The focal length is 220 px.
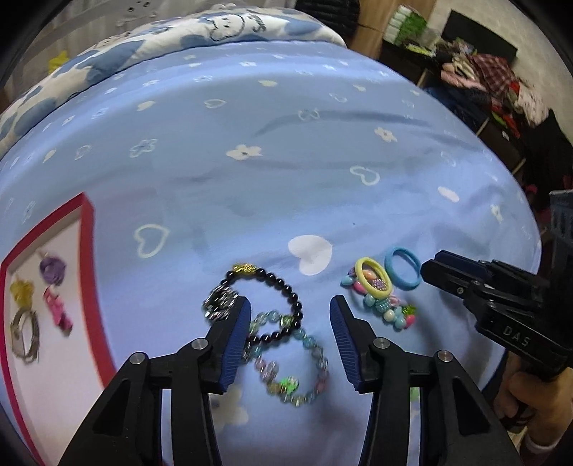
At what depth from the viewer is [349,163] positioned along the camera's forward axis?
0.837 feet

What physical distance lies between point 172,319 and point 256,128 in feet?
0.820

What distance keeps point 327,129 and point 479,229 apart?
0.262 m

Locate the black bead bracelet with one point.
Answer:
(283,286)

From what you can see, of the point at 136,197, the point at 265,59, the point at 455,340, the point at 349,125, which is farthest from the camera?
the point at 265,59

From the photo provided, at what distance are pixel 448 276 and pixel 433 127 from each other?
451 millimetres

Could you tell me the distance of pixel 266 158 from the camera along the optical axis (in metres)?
0.240

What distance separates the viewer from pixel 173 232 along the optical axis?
0.591ft

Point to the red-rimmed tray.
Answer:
[91, 286]

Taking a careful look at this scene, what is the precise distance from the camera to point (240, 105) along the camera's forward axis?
29.6cm

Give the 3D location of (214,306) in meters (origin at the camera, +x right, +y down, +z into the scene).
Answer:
(-0.054, 0.044, 0.153)

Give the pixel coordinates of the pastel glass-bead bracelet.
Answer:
[305,358]

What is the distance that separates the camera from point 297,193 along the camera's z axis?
218 millimetres

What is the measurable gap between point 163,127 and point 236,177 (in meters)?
0.167

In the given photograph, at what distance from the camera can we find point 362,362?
0.233 feet

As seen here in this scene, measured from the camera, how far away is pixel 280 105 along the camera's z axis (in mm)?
310

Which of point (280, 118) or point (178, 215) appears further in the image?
point (280, 118)

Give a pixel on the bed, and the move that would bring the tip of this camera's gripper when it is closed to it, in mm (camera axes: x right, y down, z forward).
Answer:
[287,161], offset (-1, -131, 110)

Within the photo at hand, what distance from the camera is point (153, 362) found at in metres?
0.068

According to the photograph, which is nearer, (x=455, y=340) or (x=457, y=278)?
(x=457, y=278)

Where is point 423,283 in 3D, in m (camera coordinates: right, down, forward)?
(0.127, 0.035, 0.180)
